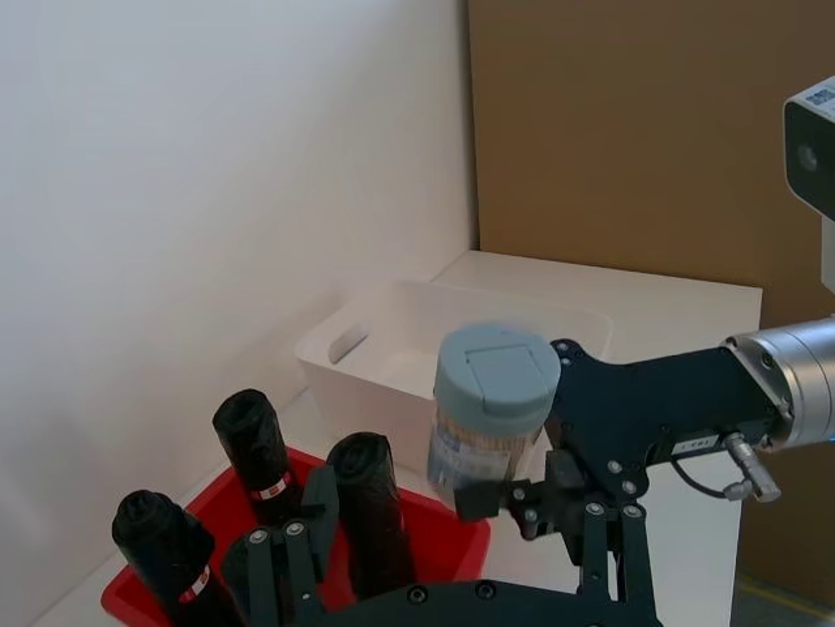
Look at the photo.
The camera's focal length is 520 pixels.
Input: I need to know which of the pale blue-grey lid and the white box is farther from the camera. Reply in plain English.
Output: Seen from the camera, of the pale blue-grey lid and the white box the further one is the white box.
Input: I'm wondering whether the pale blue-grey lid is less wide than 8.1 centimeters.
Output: yes
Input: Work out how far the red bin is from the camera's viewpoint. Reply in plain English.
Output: The depth of the red bin is 41 centimeters.
